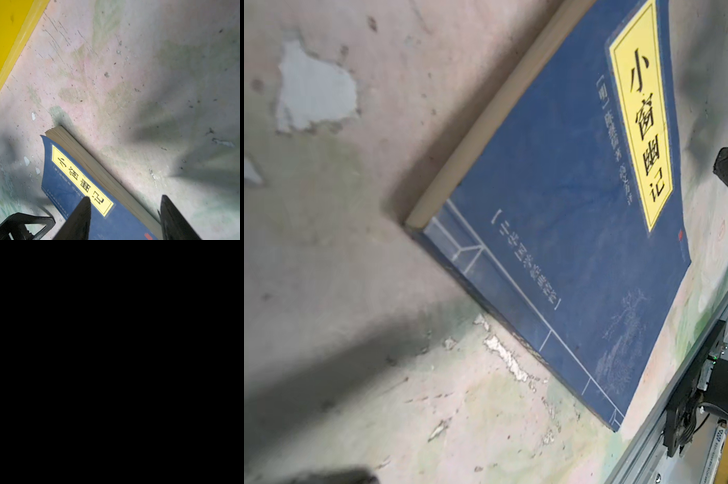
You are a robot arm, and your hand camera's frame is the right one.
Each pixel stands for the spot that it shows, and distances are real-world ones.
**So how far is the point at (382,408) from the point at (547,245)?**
67 mm

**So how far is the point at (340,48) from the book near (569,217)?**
78 mm

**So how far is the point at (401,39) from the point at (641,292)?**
157 mm

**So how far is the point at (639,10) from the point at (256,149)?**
122 mm

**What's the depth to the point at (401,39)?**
90 mm

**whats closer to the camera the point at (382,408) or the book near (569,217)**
the point at (382,408)

